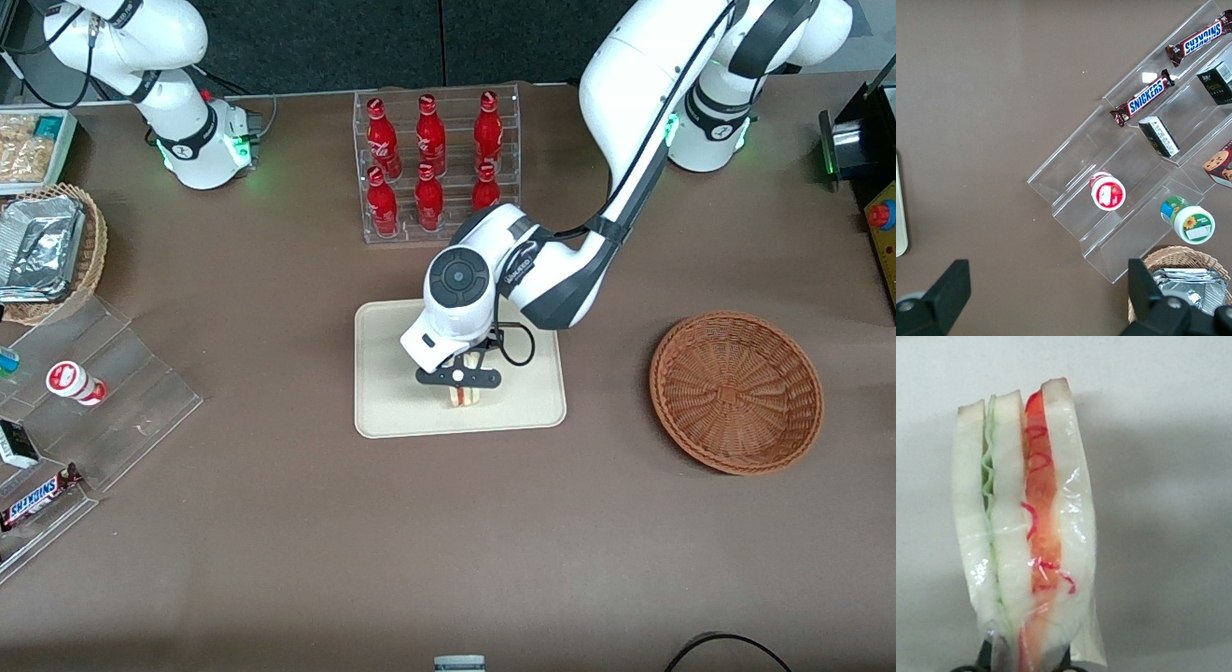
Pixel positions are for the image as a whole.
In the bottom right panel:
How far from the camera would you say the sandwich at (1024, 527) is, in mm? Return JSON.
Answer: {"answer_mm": 143}
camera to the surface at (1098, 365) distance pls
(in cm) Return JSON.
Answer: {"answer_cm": 22.0}
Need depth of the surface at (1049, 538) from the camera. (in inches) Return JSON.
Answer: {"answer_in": 5.5}
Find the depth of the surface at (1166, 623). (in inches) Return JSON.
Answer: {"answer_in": 10.4}
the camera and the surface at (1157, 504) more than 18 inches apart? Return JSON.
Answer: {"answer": false}
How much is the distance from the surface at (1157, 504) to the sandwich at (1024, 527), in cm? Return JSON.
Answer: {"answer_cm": 11.7}
